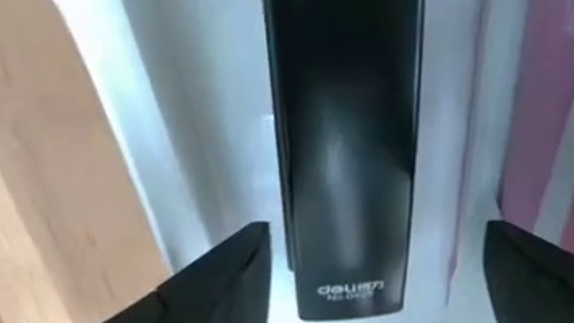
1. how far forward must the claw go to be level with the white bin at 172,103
About 43mm
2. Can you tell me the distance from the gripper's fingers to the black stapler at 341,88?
About 33mm
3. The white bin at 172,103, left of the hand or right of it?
Left
